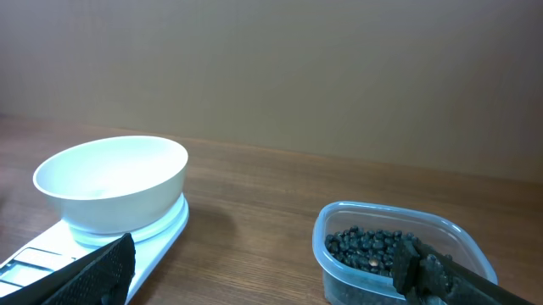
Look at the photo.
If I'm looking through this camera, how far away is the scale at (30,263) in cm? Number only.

29.2

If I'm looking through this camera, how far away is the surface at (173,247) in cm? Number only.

35.1

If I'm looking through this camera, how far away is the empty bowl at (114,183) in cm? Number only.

39.4

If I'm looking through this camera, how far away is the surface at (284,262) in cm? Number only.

33.8

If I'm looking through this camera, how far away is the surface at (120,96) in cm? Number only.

68.6

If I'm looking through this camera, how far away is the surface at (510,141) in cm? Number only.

52.7

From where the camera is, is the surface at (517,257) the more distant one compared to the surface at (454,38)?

Nope

